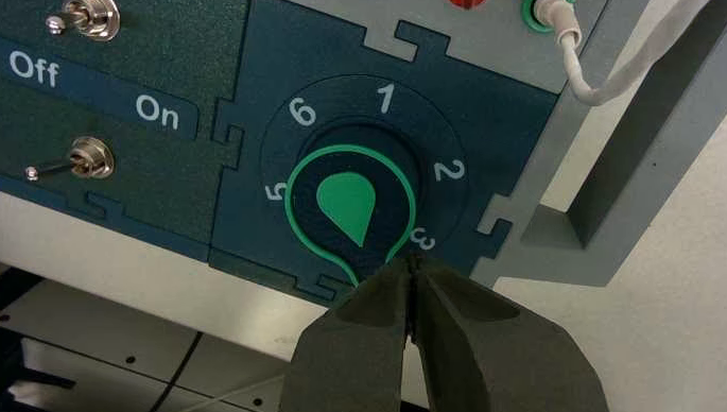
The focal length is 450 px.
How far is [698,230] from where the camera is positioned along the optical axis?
235 millimetres

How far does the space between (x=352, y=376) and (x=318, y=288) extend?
112 mm

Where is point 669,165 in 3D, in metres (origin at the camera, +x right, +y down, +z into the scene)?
(0.096, -0.013, 0.136)

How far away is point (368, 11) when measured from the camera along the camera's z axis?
0.131m

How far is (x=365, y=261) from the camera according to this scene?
0.496ft

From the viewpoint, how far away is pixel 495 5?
12.4 cm

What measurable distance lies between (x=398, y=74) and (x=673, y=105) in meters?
0.083

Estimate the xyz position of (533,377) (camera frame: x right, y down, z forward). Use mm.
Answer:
(27, 27, 71)

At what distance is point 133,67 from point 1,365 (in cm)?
47.7

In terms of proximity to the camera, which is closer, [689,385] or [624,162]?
[624,162]

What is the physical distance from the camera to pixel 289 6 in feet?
0.443

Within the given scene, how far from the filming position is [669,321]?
26.4 cm

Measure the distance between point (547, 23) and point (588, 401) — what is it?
0.093m

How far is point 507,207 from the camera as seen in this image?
152mm

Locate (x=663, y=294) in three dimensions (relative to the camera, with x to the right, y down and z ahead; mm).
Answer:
(175, 52, 257)

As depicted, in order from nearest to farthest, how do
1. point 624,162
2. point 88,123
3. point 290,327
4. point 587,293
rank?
point 624,162
point 88,123
point 587,293
point 290,327

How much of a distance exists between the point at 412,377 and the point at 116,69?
26.6 centimetres

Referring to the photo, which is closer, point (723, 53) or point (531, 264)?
point (723, 53)

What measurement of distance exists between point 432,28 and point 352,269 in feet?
0.264

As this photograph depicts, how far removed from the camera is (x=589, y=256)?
156 millimetres

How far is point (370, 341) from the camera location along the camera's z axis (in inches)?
3.15

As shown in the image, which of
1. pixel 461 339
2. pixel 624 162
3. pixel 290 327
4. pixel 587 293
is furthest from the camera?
pixel 290 327

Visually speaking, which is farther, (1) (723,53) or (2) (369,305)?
(1) (723,53)
